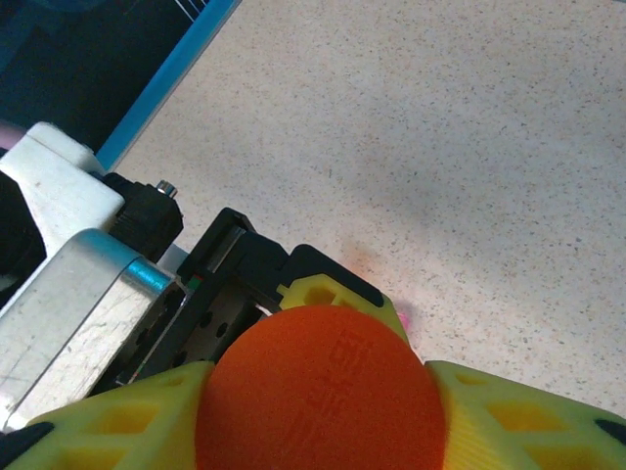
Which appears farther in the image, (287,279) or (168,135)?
(168,135)

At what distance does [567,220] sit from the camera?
0.360 meters

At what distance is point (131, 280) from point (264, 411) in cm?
3.9

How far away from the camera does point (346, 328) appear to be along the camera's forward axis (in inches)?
3.18

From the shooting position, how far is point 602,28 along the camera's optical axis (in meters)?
0.402

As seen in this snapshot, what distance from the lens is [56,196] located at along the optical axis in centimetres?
9.1

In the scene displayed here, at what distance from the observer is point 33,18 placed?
518mm

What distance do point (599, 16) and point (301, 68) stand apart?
350 millimetres

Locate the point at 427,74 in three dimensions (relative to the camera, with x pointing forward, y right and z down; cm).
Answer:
(46.3, 13.8, -19.9)

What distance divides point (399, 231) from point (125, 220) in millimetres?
353

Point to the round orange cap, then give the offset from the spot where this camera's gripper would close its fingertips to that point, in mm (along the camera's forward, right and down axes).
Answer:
(318, 392), offset (-19, -1, -5)

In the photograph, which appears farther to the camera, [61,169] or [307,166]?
[307,166]

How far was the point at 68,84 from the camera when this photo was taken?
0.588m

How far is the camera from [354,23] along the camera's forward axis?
530 millimetres

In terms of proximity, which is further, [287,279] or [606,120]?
[606,120]

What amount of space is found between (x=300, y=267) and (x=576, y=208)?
1.104 ft

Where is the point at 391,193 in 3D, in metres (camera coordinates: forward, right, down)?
(0.435, 0.088, -0.052)

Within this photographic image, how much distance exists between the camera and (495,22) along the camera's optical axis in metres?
0.451
